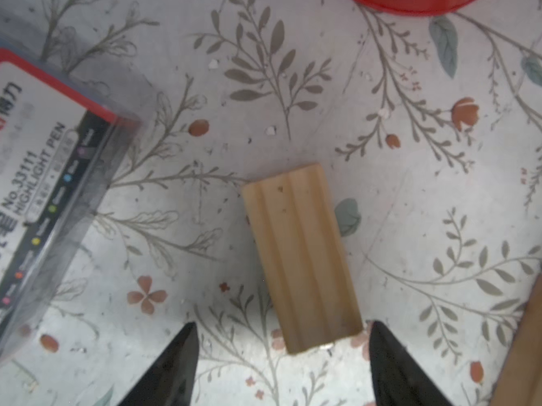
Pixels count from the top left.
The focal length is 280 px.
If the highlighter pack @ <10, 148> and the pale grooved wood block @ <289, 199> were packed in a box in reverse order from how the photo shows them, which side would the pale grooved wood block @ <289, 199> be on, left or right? left
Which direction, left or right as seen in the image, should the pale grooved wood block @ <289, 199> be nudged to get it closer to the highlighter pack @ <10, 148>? left
